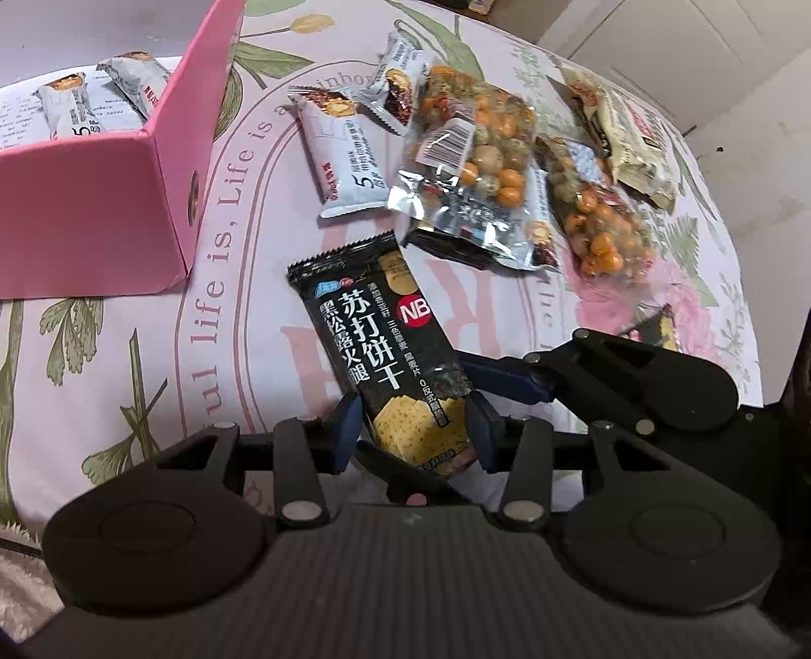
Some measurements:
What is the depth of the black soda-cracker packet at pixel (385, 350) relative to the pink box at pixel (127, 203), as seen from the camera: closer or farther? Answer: Farther
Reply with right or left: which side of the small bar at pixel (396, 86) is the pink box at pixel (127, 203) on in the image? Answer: Left
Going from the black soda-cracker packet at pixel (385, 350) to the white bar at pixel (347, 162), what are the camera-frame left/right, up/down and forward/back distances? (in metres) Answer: 0.024 m to the left / 0.100 m up / 0.026 m forward
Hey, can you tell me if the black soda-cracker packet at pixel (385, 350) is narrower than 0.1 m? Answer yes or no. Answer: Yes
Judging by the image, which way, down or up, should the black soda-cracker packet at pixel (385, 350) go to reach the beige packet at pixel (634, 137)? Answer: Up
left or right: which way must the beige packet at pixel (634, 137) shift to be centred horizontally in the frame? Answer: Left
